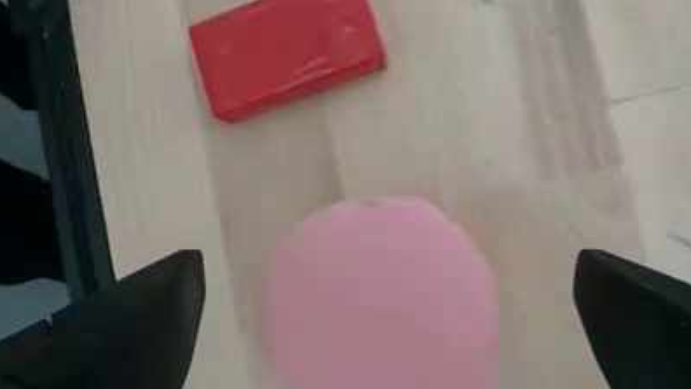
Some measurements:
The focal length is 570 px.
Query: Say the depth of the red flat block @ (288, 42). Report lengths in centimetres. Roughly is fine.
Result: The camera is 19 cm from the red flat block @ (288, 42).
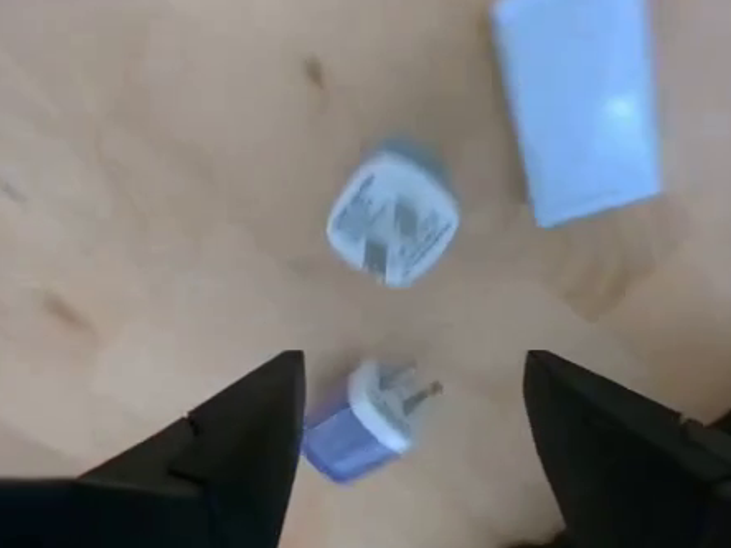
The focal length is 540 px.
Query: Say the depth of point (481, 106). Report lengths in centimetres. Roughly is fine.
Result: The camera is 16 cm from point (481, 106).
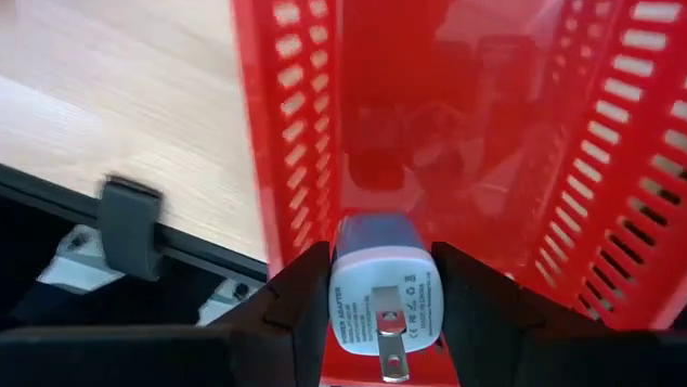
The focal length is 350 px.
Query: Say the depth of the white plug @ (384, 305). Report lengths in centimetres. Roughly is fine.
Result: The camera is 8 cm from the white plug @ (384, 305).
